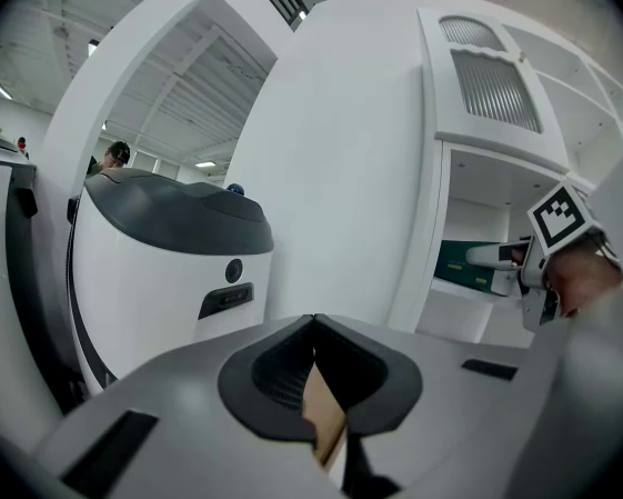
does the camera sit more than 0.39 meters from point (x=298, y=97)
yes
Distance of point (x=446, y=119) from the lens? Report lengths in metres.
0.194 meters
Give me the range from the camera to point (x=184, y=161). Report lengths in metres.
3.674 meters
Between point (x=446, y=119) and point (x=279, y=226), what's the distance? Report lengths in metres.
0.627 meters
Given point (x=173, y=200) and point (x=202, y=297), return the one farther from the camera.
point (x=202, y=297)
What distance is point (x=279, y=226) from the camera at? Report lengths in metres.
0.682 meters
